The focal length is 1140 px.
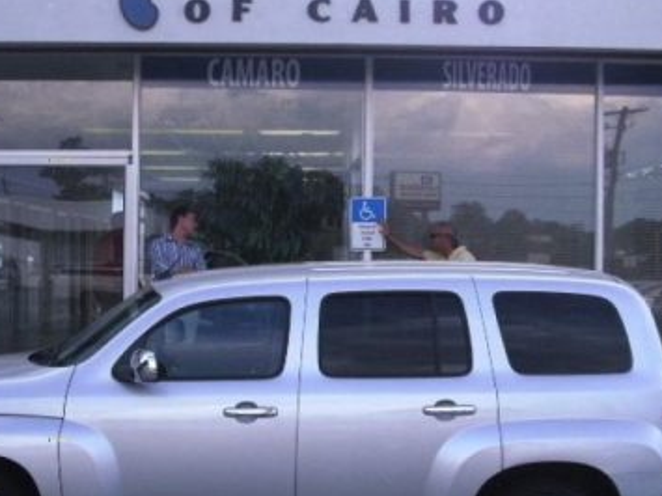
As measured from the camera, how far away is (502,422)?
5760 mm

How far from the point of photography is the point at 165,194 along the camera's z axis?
1055 cm

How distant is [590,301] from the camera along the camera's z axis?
610 centimetres

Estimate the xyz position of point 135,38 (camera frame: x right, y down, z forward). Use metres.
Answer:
(-1.68, -1.80, 9.63)

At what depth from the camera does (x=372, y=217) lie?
31.6ft

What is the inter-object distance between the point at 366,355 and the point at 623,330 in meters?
1.37

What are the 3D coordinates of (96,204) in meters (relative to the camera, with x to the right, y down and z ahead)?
(-2.22, -0.41, 10.62)

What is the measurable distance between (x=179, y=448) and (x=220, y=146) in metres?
5.28

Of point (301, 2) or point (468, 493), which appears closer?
point (468, 493)

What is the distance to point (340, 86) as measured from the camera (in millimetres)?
10531

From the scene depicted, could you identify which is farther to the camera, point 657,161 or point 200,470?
point 657,161

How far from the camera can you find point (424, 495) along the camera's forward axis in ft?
18.6

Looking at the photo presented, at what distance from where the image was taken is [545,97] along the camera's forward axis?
34.8 ft

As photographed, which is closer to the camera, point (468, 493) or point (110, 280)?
point (468, 493)

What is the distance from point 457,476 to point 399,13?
5.12 metres

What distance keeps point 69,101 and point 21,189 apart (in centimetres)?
96

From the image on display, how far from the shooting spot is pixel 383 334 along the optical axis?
5.95m

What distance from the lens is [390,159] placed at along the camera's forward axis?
10533mm

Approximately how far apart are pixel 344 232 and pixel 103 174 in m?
2.32

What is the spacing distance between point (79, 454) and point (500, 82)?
6.24m

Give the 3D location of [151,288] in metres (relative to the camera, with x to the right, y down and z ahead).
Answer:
(-1.01, 0.23, 6.40)
